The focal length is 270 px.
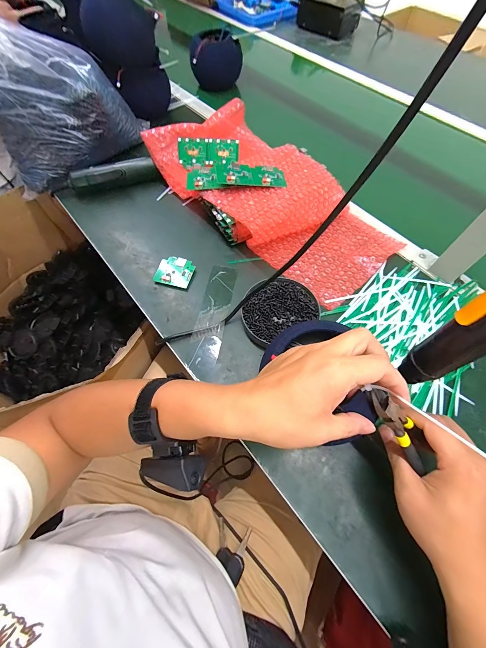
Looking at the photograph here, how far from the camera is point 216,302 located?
424 mm

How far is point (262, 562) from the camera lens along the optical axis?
0.391m

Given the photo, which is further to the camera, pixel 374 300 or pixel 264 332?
pixel 374 300

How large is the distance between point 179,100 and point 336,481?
0.927 meters

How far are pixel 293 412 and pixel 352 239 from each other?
382 millimetres

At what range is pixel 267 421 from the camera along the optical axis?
8.17 inches

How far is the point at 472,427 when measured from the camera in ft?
1.109

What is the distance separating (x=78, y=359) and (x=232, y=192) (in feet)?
2.623

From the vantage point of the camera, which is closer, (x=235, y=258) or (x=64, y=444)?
(x=64, y=444)

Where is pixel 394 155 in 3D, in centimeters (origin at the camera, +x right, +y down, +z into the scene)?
(34.8, -38.9, 61.2)

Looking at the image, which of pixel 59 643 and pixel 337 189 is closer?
pixel 59 643

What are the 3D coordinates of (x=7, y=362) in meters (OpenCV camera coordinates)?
(-0.737, 0.119, 0.832)

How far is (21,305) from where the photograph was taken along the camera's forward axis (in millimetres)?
858

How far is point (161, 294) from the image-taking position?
435mm

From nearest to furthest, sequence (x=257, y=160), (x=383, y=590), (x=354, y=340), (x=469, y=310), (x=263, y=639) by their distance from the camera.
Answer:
(x=469, y=310) → (x=354, y=340) → (x=383, y=590) → (x=263, y=639) → (x=257, y=160)

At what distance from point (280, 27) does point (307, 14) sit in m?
0.097

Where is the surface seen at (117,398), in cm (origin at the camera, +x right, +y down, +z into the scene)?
(-14.5, 8.6, 30.8)

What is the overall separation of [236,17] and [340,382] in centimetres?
144.1

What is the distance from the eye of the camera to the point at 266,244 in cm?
47.4

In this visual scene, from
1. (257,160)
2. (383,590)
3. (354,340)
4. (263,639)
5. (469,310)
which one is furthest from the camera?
(257,160)

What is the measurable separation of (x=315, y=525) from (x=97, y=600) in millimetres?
213

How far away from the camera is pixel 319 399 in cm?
20.2

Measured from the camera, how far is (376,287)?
0.428 m
